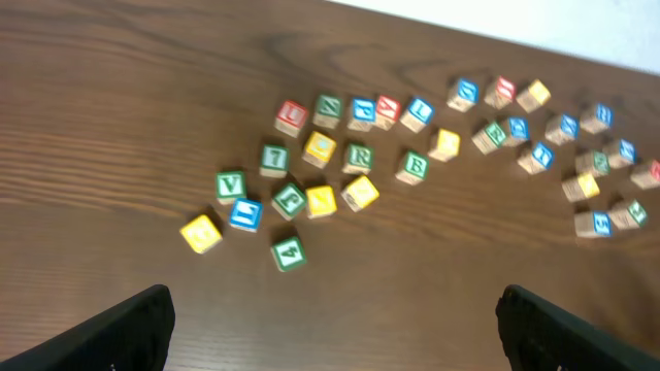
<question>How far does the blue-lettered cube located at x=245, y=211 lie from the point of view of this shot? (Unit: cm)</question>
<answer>37.3 cm</answer>
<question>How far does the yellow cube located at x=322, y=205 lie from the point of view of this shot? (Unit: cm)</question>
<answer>39.5 cm</answer>
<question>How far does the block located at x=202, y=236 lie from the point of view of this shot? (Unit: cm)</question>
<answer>35.7 cm</answer>
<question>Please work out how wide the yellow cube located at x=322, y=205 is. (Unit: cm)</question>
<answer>3.2 cm</answer>
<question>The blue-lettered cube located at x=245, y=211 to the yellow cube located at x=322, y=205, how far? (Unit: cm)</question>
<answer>8.7 cm</answer>
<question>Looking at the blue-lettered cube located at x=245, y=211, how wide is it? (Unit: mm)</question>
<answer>32 mm</answer>
